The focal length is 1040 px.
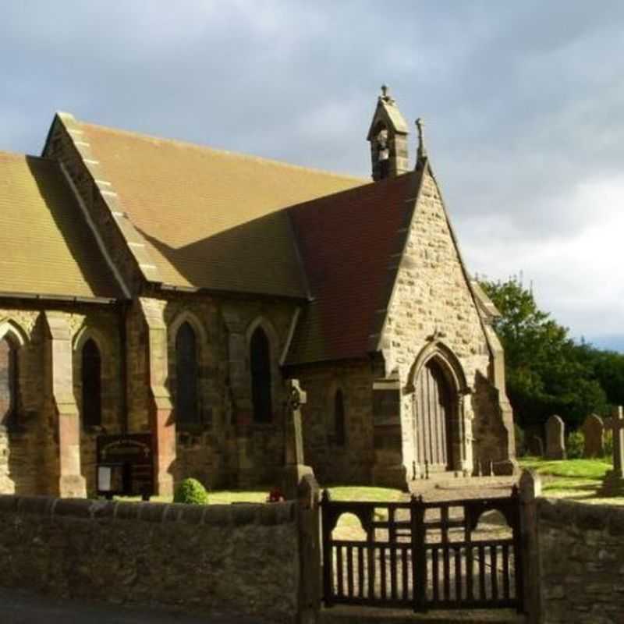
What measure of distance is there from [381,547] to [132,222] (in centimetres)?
1868

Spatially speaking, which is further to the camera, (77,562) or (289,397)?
(289,397)

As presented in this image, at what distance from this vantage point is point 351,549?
11.6 m

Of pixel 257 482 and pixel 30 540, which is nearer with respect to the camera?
pixel 30 540

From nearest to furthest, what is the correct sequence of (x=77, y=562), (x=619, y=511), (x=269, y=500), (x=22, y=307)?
(x=619, y=511) → (x=77, y=562) → (x=269, y=500) → (x=22, y=307)

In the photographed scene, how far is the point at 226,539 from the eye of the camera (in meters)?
12.1

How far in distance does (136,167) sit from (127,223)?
137 inches

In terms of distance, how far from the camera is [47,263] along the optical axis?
26.5 meters

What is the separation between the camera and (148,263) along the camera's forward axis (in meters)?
26.9

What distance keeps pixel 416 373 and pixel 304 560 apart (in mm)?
15633

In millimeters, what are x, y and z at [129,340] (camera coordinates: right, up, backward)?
(-4683, -732, -26672)

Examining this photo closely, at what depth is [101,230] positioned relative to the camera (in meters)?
28.4

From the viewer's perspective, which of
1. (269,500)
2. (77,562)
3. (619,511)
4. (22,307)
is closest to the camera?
(619,511)

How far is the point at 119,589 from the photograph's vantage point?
42.3ft

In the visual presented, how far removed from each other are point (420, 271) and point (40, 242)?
10.1 metres

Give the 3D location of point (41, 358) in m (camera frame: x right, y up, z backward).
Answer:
(-6.62, -1.14, -25.41)

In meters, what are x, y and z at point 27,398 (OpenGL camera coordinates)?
(-6.90, -2.09, -25.16)

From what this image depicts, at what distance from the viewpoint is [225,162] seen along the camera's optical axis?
112 ft

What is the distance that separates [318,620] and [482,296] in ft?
82.2

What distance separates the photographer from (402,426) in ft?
85.4

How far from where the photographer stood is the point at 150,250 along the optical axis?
27859 mm

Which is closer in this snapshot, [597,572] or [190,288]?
[597,572]

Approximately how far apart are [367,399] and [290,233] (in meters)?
7.77
